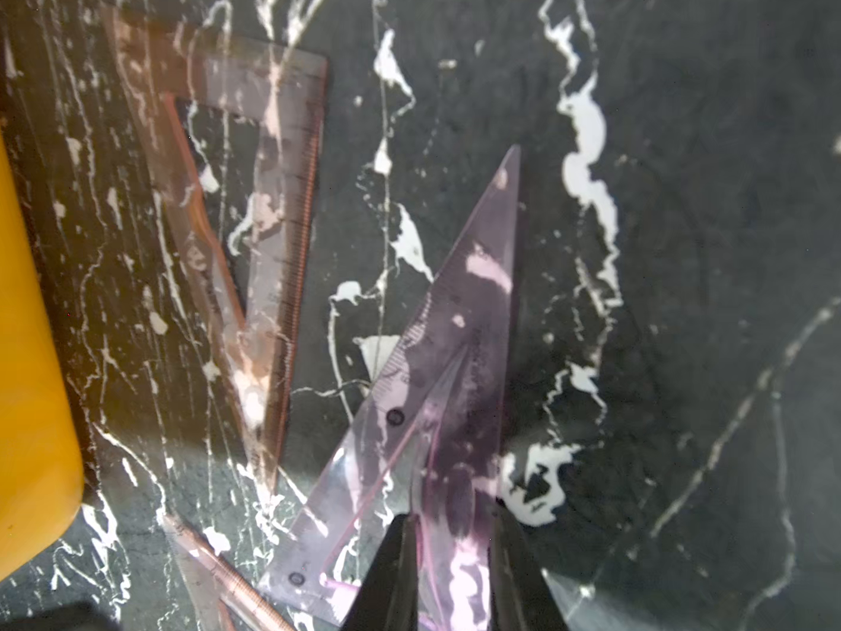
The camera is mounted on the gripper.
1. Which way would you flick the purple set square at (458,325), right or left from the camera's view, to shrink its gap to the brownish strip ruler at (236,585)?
Left
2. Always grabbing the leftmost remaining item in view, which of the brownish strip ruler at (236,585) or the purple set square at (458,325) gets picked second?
The purple set square
